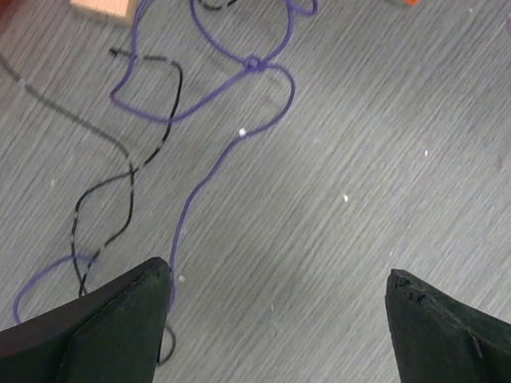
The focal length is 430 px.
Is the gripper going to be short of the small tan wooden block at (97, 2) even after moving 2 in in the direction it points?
yes
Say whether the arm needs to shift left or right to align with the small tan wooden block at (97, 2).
left
